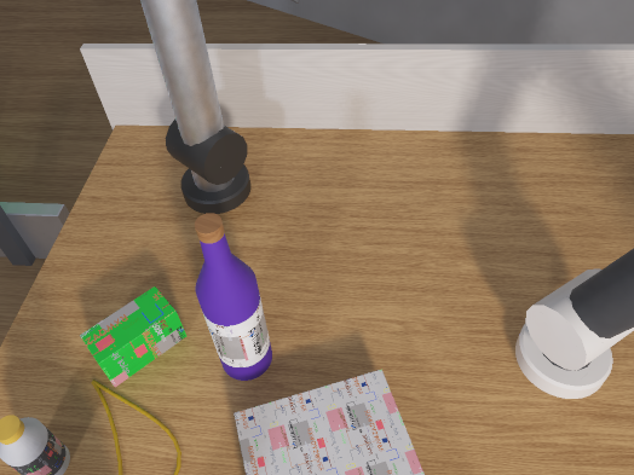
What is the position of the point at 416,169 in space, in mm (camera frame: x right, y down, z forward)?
(192, -131, 1080)

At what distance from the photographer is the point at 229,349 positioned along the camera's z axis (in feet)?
2.455

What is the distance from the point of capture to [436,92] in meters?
1.080

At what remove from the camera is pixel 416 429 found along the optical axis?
29.89 inches

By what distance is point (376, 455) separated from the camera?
2.252 ft

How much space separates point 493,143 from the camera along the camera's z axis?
1.118m

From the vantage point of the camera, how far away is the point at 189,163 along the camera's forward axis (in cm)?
95.5

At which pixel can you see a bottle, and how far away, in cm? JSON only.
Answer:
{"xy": [30, 449], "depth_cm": 67.3}

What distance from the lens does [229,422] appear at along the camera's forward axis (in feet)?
2.550

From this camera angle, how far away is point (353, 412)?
721 millimetres

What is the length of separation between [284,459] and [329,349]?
19.3 cm

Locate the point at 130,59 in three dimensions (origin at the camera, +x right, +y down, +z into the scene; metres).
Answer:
(-0.367, -0.350, 1.084)

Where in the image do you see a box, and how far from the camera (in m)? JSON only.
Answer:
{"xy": [134, 335], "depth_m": 0.788}
